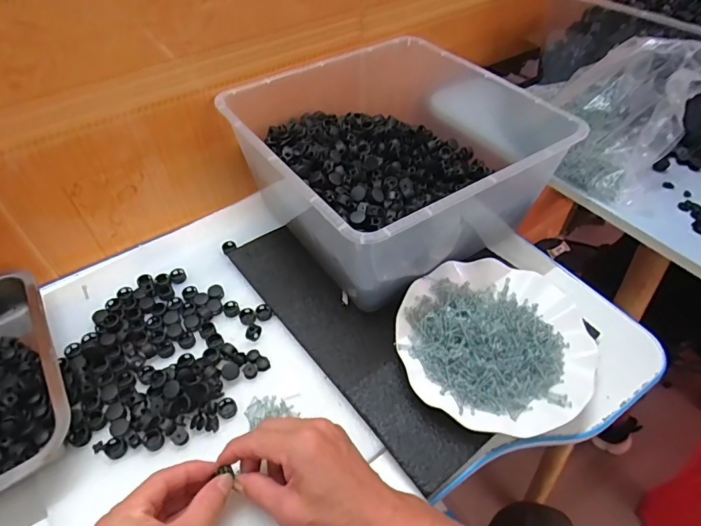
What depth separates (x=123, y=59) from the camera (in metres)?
0.46

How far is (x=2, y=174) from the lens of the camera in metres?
0.46

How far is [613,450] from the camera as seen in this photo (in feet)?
3.34

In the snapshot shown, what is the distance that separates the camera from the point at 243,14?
1.614 ft

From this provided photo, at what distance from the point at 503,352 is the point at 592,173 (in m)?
0.25

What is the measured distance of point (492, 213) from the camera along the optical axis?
22.75 inches

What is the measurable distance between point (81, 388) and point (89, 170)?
23.0cm

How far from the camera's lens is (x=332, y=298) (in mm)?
501

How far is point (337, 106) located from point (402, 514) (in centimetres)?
51.6

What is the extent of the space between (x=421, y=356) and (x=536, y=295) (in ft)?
0.49

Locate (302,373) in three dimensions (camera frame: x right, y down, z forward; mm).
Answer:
(-48, 110, 455)

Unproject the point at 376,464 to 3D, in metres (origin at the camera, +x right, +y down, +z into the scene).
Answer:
(0.023, 0.182, 0.415)

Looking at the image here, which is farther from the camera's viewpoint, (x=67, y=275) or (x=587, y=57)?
(x=587, y=57)

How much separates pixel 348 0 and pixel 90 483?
22.64 inches

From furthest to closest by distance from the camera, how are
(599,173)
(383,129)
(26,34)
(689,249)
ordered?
(383,129)
(599,173)
(689,249)
(26,34)

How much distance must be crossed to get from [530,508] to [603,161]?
1.528 ft

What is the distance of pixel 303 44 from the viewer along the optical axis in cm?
56.1

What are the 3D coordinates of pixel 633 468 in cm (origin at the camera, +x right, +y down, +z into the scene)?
(61.4, 44.5, 99.4)

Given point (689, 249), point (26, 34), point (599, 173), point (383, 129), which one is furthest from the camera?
point (383, 129)

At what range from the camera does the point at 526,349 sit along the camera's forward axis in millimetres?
437

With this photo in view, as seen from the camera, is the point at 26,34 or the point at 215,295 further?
the point at 215,295

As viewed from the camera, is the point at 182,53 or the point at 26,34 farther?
the point at 182,53

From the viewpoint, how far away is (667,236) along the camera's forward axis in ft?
1.58
